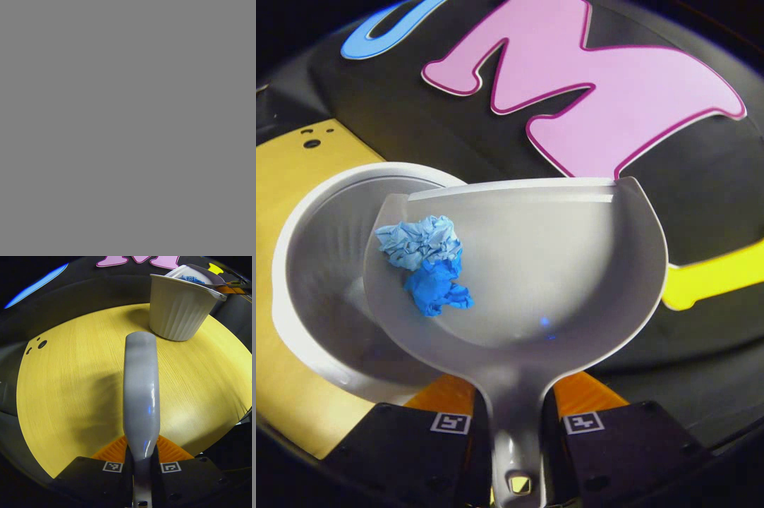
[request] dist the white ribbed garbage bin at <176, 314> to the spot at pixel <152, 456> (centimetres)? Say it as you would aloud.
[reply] thirty-two centimetres
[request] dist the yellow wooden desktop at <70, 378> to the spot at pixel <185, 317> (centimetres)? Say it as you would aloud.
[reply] thirty-six centimetres
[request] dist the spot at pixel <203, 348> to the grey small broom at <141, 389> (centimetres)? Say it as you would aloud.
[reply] thirty-five centimetres
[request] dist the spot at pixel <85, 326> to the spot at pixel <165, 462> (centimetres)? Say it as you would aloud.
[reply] forty-eight centimetres
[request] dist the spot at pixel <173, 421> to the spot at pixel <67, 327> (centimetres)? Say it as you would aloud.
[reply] fifty-four centimetres
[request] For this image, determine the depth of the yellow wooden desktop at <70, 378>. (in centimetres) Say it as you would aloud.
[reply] twenty-nine centimetres
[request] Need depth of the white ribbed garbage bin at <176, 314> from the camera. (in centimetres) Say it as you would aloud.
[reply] twenty-one centimetres
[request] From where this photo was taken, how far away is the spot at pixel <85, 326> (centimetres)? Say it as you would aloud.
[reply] thirty-seven centimetres
